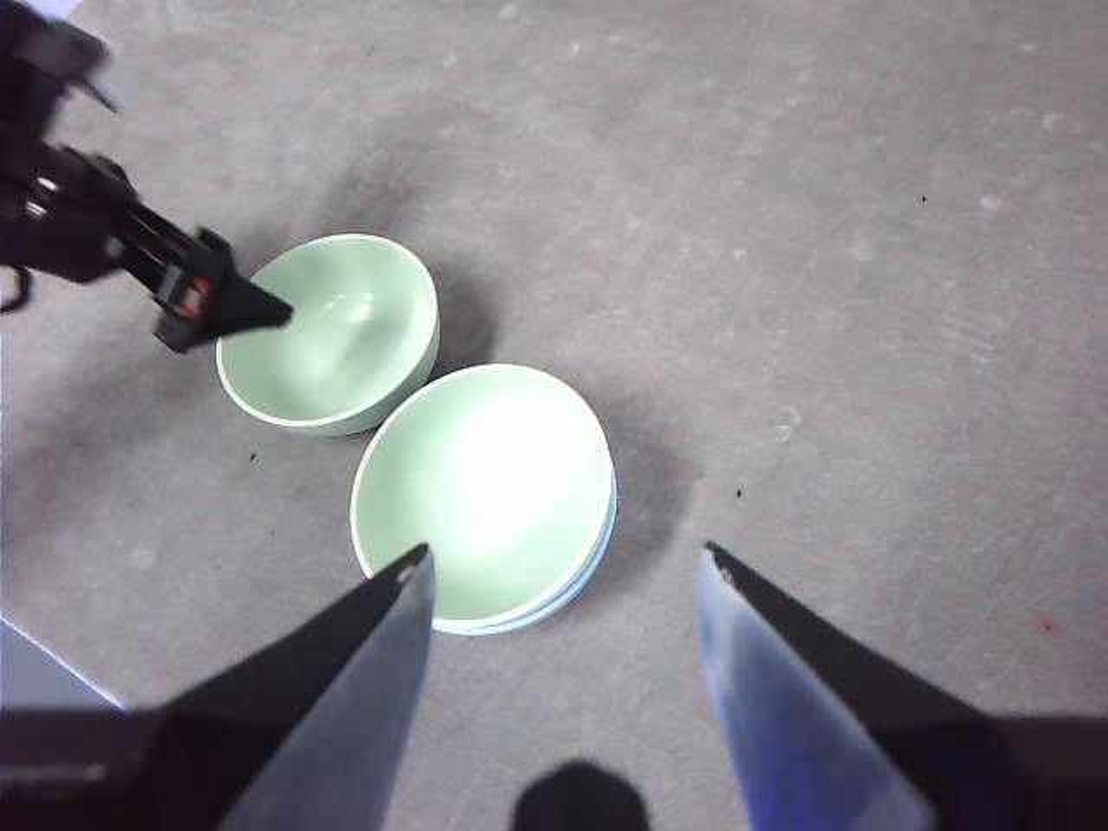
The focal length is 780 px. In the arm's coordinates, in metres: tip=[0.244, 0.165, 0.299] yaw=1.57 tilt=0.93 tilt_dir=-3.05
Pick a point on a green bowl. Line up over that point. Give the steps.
Green bowl: pixel (329, 373)
Going straight down, the gripper lands at: (630, 779)
Offset right in the picture: about -0.188 m
Offset up in the picture: about 0.239 m
Picture right, in the arm's axes = (cos(yaw), sin(yaw)) = (cos(1.57), sin(1.57)) = (0.001, 1.000)
Picture up, in the arm's axes = (-sin(yaw), cos(yaw)) = (-1.000, 0.001)
Move = offset right * picture right + offset up * picture up = -0.188 * (0.001, 1.000) + 0.239 * (-1.000, 0.001) = (-0.239, -0.188) m
New position = tip + move = (0.244, 0.165) + (-0.239, -0.188) = (0.005, -0.023) m
Length of the move = sqrt((-0.239)^2 + (-0.188)^2) = 0.304 m
Lined up already (within 0.02 m)? 0.304 >= 0.02, so no
